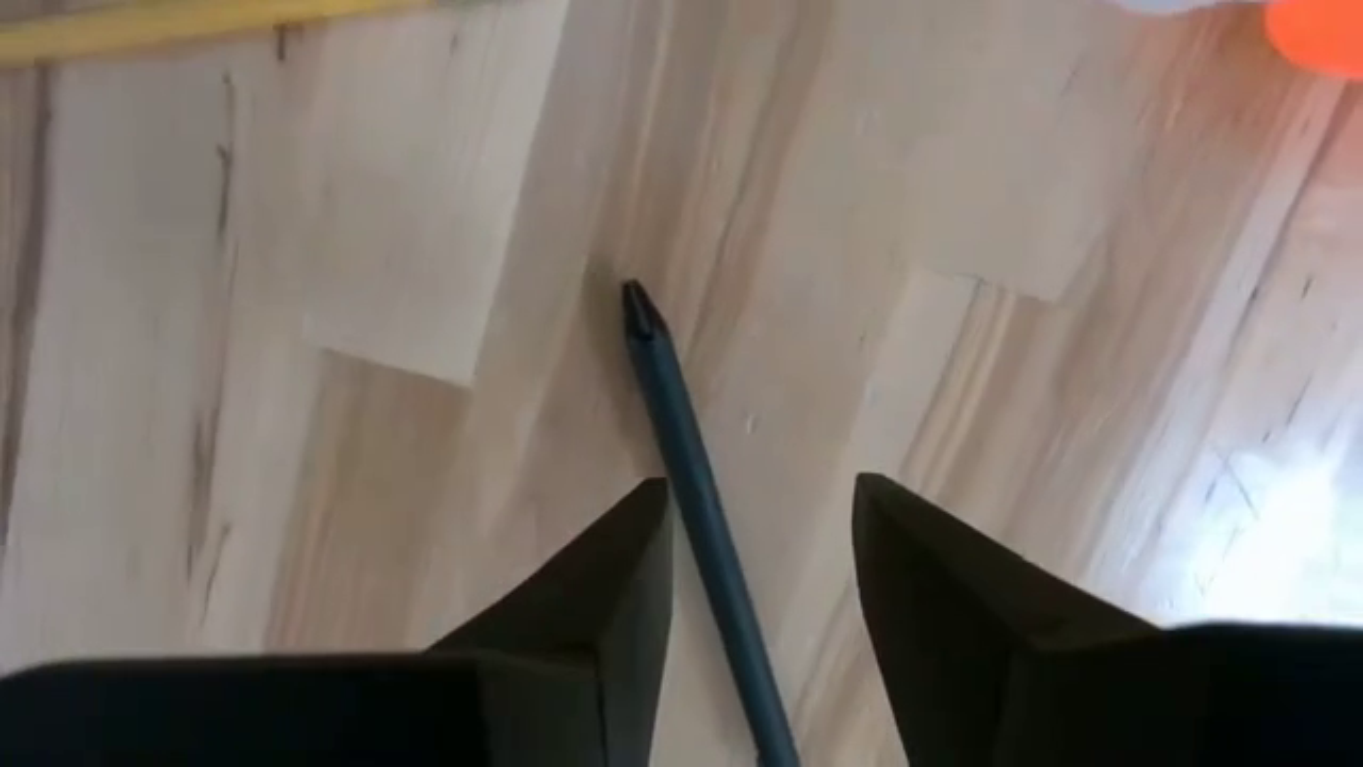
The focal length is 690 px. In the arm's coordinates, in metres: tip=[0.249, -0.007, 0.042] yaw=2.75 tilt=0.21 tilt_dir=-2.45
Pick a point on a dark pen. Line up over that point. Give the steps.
Dark pen: pixel (693, 480)
Going straight down, the gripper lands at: (715, 423)
Gap right in the image ≈ -0.006 m
Gap up in the image ≈ -0.012 m
Image right, in the arm's axes = (cos(yaw), sin(yaw)) = (cos(2.75), sin(2.75)) = (-0.924, 0.382)
Image up, in the arm's axes = (-sin(yaw), cos(yaw)) = (-0.382, -0.924)
Move = gap right * image right + gap up * image up = -0.006 * (-0.924, 0.382) + (-0.012) * (-0.382, -0.924) = (0.010, 0.009) m
New position = tip + move = (0.249, -0.007) + (0.010, 0.009) = (0.259, 0.002) m
Length of the move = sqrt(0.010^2 + 0.009^2) = 0.013 m
Lined up before the move (within 0.02 m)? 0.013 < 0.02, so yes
